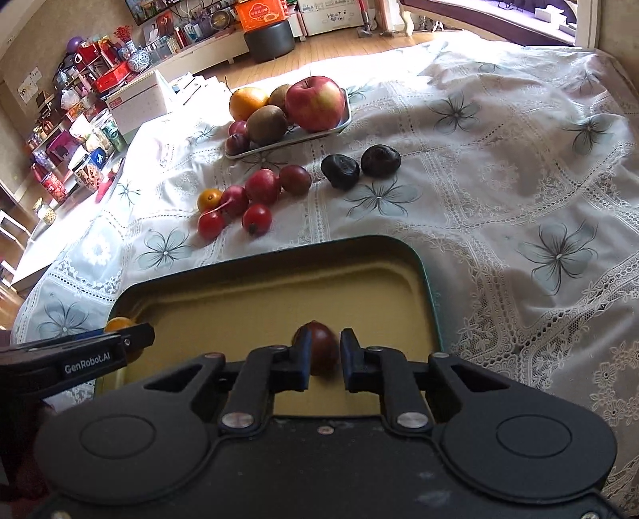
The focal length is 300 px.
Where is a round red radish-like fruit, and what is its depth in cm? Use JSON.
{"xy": [262, 186], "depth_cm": 33.4}
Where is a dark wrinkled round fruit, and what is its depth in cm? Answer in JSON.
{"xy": [380, 161], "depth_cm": 30.6}
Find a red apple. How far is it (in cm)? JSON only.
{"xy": [316, 102], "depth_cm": 32.4}
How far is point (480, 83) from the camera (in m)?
0.333
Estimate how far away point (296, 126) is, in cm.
40.9
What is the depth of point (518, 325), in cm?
17.3
